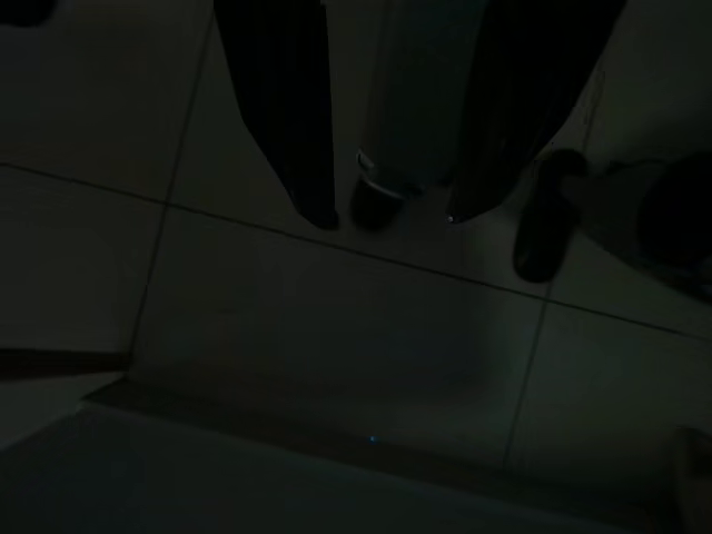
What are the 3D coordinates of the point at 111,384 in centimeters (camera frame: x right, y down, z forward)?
(-34.7, 15.6, 62.1)

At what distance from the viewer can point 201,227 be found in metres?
0.636

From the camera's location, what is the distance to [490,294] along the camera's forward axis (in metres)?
0.638

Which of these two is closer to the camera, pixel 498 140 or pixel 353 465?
pixel 498 140

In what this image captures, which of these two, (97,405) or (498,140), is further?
(97,405)

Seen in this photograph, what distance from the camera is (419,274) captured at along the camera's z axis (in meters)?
0.638

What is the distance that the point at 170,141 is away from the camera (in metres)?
0.629

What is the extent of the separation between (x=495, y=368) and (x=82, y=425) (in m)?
0.544

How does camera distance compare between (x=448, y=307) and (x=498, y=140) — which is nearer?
(x=498, y=140)

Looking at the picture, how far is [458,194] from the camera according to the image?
0.089 m

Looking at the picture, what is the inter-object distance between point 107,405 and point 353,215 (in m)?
0.410

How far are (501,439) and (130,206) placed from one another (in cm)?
63.7

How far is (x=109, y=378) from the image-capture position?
0.627 m

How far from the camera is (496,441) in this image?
2.112 feet

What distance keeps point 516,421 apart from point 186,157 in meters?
0.615

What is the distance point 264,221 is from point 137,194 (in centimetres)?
18.8

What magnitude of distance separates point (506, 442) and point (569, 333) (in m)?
0.184

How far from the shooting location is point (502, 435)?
64.3 cm

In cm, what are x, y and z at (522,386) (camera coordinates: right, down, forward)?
(24.2, 16.4, 64.2)

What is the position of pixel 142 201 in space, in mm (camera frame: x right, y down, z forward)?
(-308, -105, 633)

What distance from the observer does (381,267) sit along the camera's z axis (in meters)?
0.637
